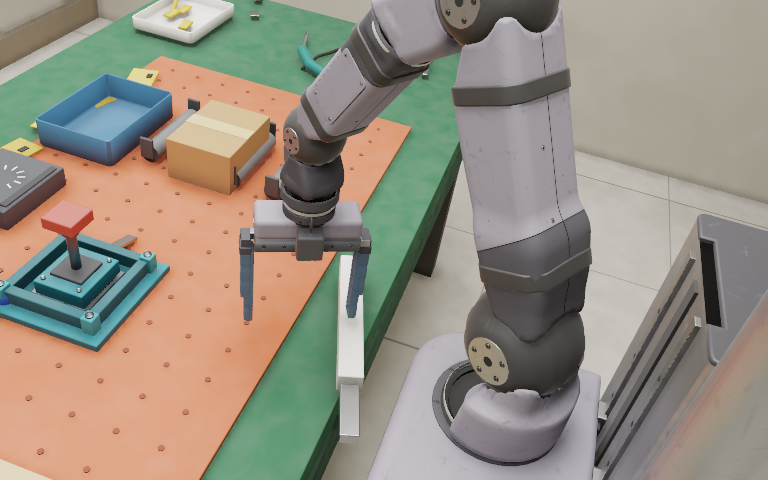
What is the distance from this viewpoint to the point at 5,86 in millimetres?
1405

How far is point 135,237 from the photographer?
3.584 feet

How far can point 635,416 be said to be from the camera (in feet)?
1.954

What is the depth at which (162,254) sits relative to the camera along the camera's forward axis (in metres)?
1.079

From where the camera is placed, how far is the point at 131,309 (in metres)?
0.971

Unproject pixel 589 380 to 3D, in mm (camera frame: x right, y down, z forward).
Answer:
(221, 151, 749)

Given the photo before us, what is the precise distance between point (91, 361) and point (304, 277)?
328 mm

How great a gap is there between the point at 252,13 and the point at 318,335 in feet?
3.684

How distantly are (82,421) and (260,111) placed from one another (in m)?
0.793

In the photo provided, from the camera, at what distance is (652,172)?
295.2 centimetres

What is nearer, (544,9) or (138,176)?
(544,9)

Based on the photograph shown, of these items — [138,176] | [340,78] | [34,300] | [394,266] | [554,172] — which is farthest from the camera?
[138,176]

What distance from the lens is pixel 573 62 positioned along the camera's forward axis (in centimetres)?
278.8

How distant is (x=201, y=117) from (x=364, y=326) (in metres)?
0.507

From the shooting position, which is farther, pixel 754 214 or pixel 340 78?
pixel 754 214

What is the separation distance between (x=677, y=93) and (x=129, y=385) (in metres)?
2.483

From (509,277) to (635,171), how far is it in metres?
2.584

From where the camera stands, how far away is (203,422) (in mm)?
859

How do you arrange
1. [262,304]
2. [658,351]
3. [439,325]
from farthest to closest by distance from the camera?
[439,325]
[262,304]
[658,351]

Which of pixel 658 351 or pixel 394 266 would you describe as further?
pixel 394 266

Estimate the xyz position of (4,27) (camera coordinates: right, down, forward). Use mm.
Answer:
(-1545, -865, 2841)

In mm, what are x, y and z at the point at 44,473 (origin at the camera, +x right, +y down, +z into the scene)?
(-379, 261, 779)

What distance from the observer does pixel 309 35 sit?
1.801m
